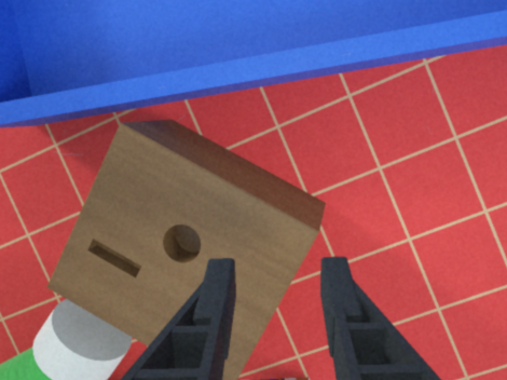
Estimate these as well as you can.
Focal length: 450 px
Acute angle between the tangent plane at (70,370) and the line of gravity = 72 degrees
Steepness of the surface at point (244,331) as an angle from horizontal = 0 degrees
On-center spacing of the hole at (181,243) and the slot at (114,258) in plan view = 0.9 inches
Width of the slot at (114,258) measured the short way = 0.2 inches
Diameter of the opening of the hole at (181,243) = 0.5 inches
